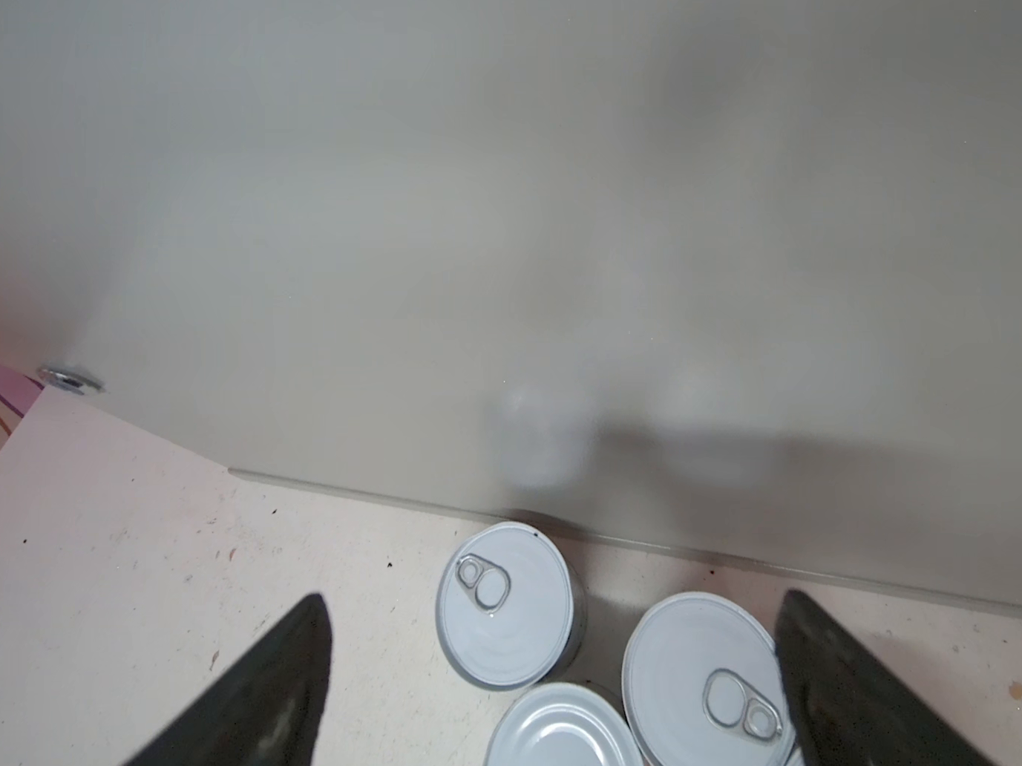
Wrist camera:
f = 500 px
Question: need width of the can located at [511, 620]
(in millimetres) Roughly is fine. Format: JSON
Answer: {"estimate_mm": 77}

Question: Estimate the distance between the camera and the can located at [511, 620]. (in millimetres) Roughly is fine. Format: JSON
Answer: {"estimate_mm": 258}

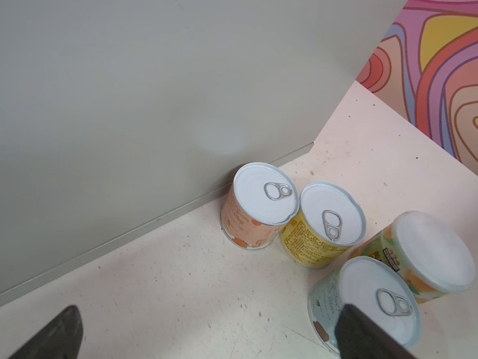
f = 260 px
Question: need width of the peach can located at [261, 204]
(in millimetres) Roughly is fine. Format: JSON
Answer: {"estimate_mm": 65}

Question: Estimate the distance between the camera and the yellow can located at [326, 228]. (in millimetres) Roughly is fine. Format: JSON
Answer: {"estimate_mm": 272}

